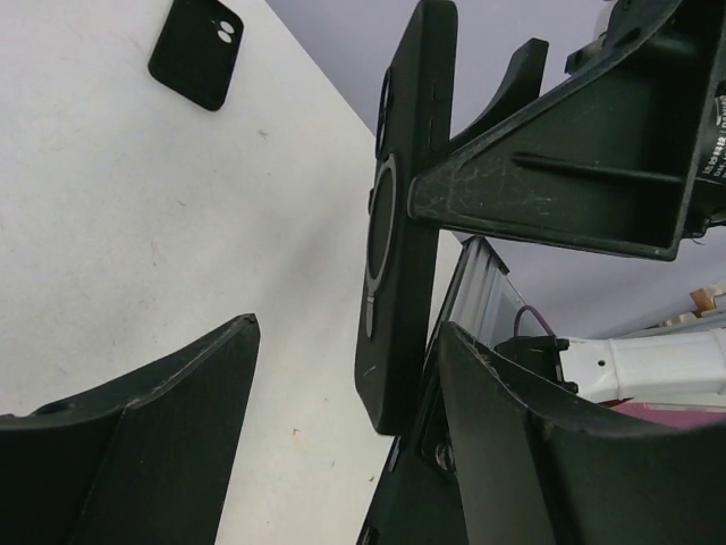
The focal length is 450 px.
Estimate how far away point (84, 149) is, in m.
0.35
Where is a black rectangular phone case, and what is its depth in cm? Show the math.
Location: (197, 45)
Opposite edges: (160, 34), (234, 64)
Size in the image = sqrt((234 - 160)**2 + (64 - 34)**2) = 80 px
Real size ~ 7.8 cm
Depth = focal length * real size / size in the image = 450 * 7.8 / 80 = 43.9 cm
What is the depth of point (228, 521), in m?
0.33
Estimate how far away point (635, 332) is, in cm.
77.3
